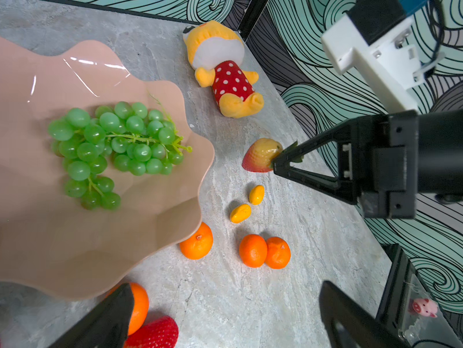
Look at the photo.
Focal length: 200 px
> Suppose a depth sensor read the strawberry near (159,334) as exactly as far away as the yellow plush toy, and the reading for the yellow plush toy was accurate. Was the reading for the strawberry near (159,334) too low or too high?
too high
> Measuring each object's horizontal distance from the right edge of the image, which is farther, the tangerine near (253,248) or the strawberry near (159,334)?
the strawberry
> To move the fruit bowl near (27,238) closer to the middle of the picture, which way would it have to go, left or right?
right
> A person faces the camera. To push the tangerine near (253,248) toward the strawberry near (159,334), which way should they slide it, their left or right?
right
